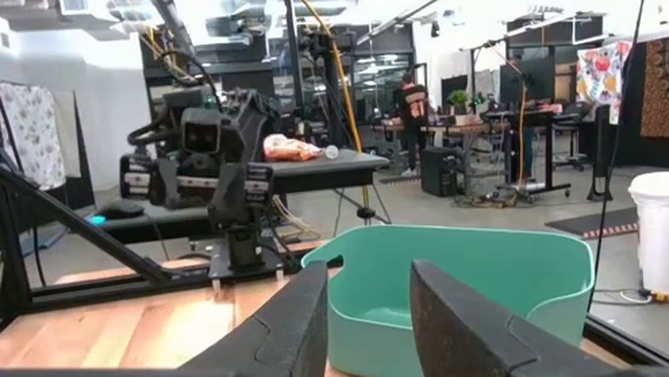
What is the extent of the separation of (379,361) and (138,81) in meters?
5.206

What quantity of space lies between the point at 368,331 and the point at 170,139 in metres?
0.351

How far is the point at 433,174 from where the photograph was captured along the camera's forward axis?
4.681 m

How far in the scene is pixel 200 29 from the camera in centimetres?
471.7

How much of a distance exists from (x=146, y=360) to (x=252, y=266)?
0.827 ft

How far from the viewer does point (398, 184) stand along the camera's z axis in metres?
5.195

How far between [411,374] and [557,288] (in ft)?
0.684

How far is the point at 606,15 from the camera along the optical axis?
499.9cm

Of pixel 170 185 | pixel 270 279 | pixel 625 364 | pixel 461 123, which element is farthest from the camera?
pixel 461 123

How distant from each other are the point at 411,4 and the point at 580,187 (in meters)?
2.751

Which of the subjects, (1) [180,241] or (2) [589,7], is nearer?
(1) [180,241]

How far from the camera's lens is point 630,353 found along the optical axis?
429mm

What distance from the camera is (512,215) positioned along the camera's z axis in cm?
379.0

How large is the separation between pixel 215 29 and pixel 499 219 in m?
3.509

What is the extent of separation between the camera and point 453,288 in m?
0.086

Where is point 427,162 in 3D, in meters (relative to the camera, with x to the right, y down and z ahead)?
(1.003, -0.274, 4.725)

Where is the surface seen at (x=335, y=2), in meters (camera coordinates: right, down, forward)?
(0.015, -2.096, 4.960)

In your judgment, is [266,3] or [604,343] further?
[266,3]

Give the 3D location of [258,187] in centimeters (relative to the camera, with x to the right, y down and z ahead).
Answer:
(-10.3, -0.2, 59.4)

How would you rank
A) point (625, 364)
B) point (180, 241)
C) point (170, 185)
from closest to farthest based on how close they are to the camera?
1. point (625, 364)
2. point (170, 185)
3. point (180, 241)

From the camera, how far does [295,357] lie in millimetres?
60

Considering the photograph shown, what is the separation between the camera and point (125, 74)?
4.890 meters
